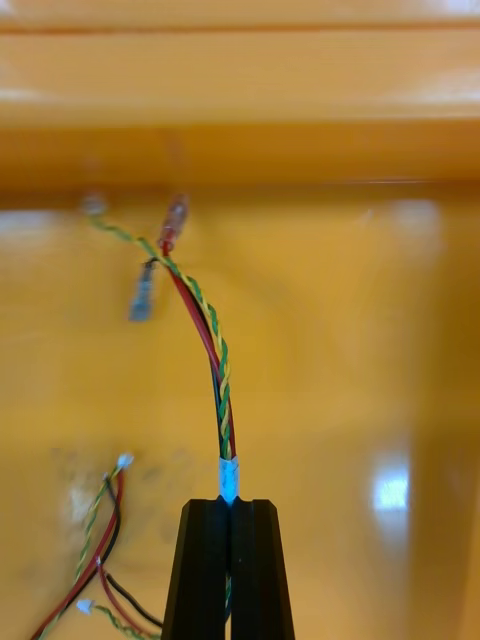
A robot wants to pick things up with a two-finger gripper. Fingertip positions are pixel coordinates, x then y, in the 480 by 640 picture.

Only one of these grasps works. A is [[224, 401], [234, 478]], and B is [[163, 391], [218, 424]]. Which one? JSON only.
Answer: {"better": "A", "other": "finger_hits_object"}

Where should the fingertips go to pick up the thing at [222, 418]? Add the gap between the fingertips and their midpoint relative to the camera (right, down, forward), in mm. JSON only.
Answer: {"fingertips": [[179, 435], [274, 434]], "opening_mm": 35, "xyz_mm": [-2, 43, 148]}

